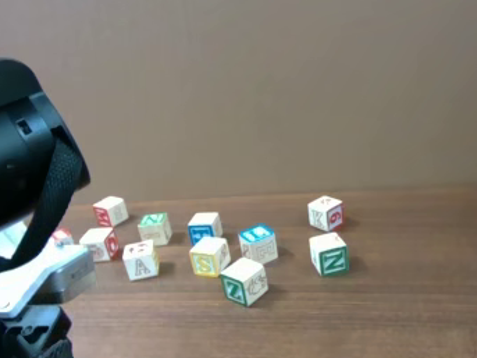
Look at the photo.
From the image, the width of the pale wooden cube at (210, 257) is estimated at 4.1 centimeters.
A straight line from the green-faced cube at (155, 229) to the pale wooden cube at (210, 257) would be 11.4 centimeters long.
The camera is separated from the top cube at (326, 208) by 52.2 centimeters.
